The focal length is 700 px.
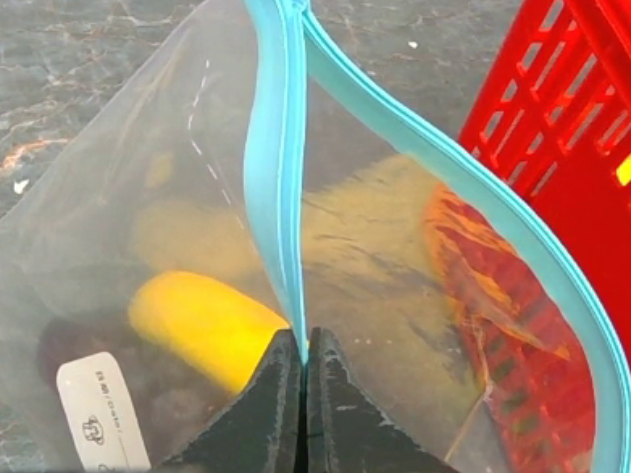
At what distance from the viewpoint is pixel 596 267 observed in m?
0.304

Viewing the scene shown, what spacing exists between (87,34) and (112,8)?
1.25 inches

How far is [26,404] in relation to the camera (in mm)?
351

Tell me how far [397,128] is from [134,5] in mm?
414

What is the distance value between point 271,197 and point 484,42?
1.692 feet

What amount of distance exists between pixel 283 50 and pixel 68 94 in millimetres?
361

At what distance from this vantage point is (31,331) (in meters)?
0.362

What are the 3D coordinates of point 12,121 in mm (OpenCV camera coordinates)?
(-190, -72, 438)

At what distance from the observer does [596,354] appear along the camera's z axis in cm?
19.2

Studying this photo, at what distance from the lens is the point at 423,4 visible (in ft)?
1.981

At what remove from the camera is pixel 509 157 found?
36.4 centimetres

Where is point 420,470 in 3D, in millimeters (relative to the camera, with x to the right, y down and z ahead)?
(12, 26, 77)

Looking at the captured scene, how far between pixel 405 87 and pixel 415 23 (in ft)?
0.247

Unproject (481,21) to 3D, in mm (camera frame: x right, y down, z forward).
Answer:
(145, -187, 615)

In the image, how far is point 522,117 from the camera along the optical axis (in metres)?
0.342

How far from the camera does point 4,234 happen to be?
38.4 centimetres

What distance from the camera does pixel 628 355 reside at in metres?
0.289
